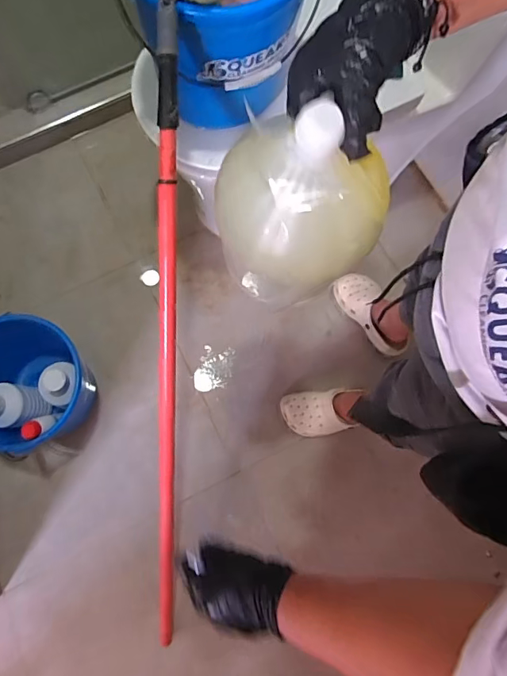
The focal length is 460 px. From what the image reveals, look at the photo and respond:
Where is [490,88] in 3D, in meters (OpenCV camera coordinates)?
(0.443, -0.482, 0.941)

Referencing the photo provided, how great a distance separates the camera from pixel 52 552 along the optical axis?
998mm

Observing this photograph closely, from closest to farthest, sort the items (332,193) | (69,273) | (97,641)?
(332,193) < (97,641) < (69,273)

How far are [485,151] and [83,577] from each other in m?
1.096

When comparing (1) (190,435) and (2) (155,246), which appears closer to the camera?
(1) (190,435)

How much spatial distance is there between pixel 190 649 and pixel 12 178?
127.1 centimetres

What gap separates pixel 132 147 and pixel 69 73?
12.52 inches

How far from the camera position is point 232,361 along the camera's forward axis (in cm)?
114.5

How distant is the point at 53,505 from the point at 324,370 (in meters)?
0.727

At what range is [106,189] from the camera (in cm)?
122.5

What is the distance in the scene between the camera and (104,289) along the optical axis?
114.8 cm

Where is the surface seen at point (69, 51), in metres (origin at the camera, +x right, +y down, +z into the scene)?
(-0.546, -0.828, 1.249)

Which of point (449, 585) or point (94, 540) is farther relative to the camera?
point (94, 540)

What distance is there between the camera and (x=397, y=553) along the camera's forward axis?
104.0 centimetres

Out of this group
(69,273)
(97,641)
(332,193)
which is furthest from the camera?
(69,273)

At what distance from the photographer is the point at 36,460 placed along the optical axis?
102.3 cm

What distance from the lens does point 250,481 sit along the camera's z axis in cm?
107.3

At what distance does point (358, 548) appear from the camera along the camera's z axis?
1.045 meters

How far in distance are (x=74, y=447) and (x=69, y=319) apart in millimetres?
318

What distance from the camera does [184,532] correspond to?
1.020 meters

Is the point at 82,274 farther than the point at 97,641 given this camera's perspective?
Yes

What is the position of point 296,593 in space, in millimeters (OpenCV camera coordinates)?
(28, 198, 361)

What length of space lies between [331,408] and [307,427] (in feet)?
0.235
